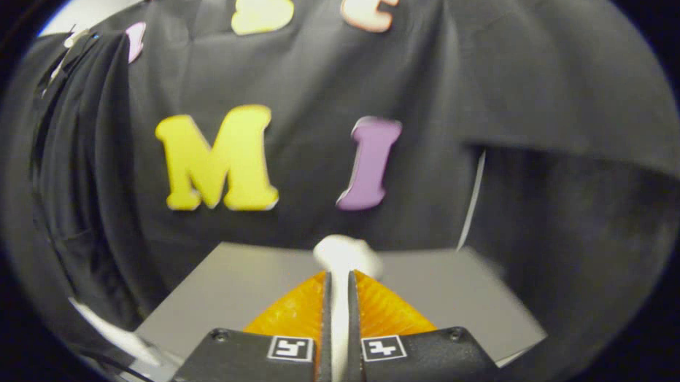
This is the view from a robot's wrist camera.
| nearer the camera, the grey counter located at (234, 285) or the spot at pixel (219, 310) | spot at pixel (219, 310) |
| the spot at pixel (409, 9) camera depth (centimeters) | 49.3 |
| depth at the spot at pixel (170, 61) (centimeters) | 46.3 |
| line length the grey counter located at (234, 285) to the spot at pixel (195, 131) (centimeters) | 48.2 |
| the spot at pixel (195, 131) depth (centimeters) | 54.1 |
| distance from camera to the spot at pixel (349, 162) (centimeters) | 66.5 |
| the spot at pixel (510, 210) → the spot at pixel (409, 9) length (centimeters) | 74.6 |
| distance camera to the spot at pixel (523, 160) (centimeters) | 41.4 |
